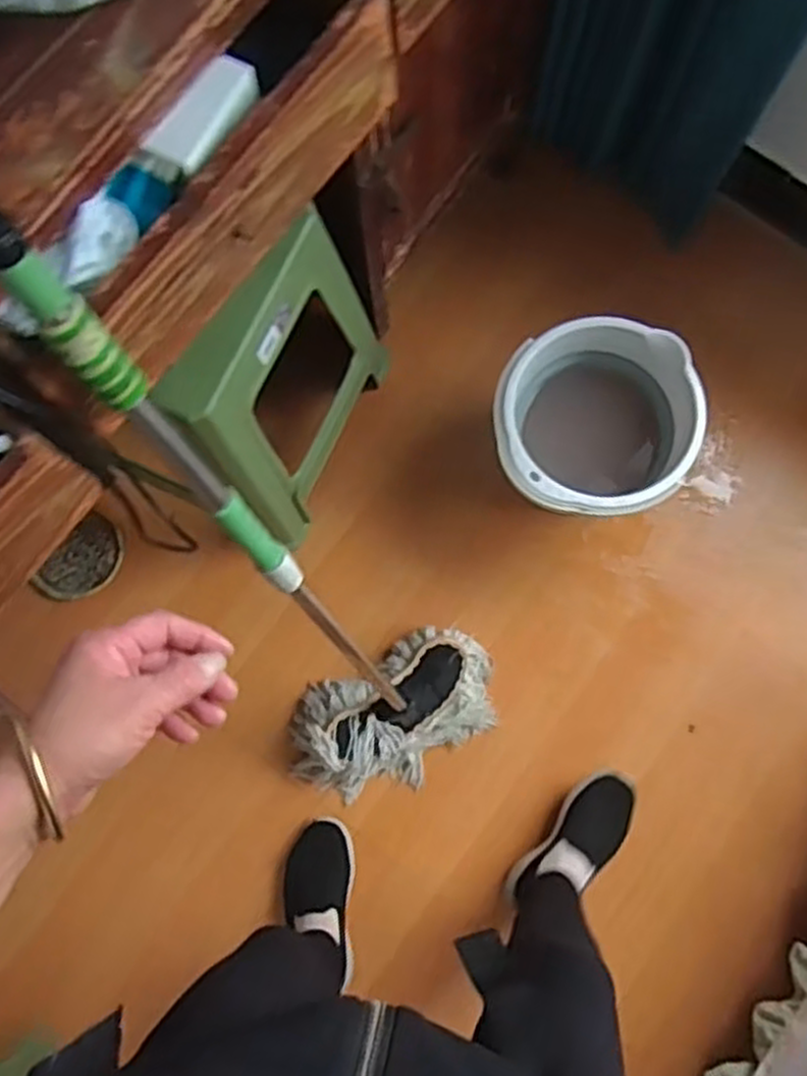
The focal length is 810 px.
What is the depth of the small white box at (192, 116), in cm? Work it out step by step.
Endpoints: (250, 64), (164, 161)
Real size ≈ 9.7 cm
Size in the image = √((250 - 164)² + (161 - 64)²) = 130 px
Distance = focal length × real size / size in the image = 810 × 9.7 / 130 = 60.4 cm
